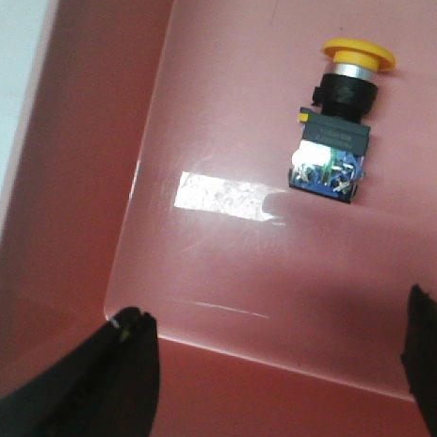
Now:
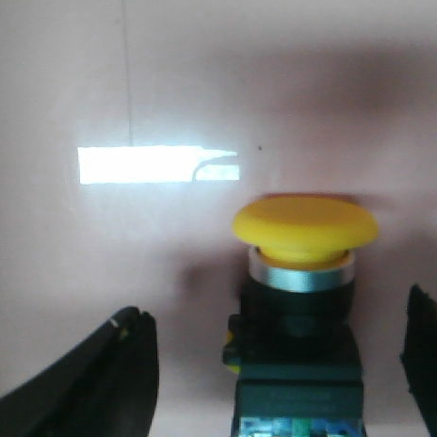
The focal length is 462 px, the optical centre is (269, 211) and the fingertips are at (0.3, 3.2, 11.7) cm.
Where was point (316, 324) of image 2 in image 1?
[354, 96]
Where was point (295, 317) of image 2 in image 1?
[344, 90]
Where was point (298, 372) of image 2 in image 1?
[337, 123]
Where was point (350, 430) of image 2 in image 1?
[356, 163]
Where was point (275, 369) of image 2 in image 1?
[326, 119]
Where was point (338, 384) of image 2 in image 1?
[357, 134]
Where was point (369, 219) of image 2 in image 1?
[392, 54]
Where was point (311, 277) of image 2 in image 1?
[358, 70]
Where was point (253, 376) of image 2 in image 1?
[314, 121]
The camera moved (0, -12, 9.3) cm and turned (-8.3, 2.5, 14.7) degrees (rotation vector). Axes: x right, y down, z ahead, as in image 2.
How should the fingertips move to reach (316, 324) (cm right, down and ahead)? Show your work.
In image 1: (354, 96)
Lens distortion: small
Corrected for the turn = (354, 96) rotated by (8.3, -2.5, -14.7) degrees = (295, 7)
Shift in y = 7 - 324 = -317 px
Pixels from centre = 7 - 211 = -204 px
Depth = (focal length × move down - pixels from centre × move ahead) / shift = (462 × (-12) - (-204) × 9.3) / (-317) = (-5544 - (-1897.2)) / (-317) = -3646.8 / (-317) = 11.5 cm
Right of the camera = (x - centre x) × depth / focal length = (316 - 269) × 11.5 / 462 = 1.2 cm
Down from the camera = (y - centre y) × depth / focal length = (324 - 211) × 11.5 / 462 = 2.8 cm
From the fingertips = (right, down, depth) - fingertips = (1.2, 2.8, 11.5) - (0.3, 3.2, 11.7) = (0.9, -0.4, -0.2) cm
Would closing now pinch that exact spot? yes
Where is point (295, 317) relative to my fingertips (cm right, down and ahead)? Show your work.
In image 1: (344, 90)
Lens distortion: small
Corrected for the turn = (344, 90) rotated by (8.3, -2.5, -14.7) degrees = (284, 3)
Shift in y = 3 - 317 = -314 px
Pixels from centre = 3 - 211 = -208 px
Depth = (focal length × move down - pixels from centre × move ahead) / shift = (462 × (-12) - (-208) × 9.3) / (-314) = (-5544 - (-1934.4)) / (-314) = -3609.6 / (-314) = 11.5 cm
Right of the camera = (x - centre x) × depth / focal length = (295 - 269) × 11.5 / 462 = 0.6 cm
Down from the camera = (y - centre y) × depth / focal length = (317 - 211) × 11.5 / 462 = 2.6 cm
From the fingertips = (right, down, depth) - fingertips = (0.6, 2.6, 11.5) - (0.3, 3.2, 11.7) = (0.3, -0.6, -0.2) cm
Would closing now pinch that exact spot? yes
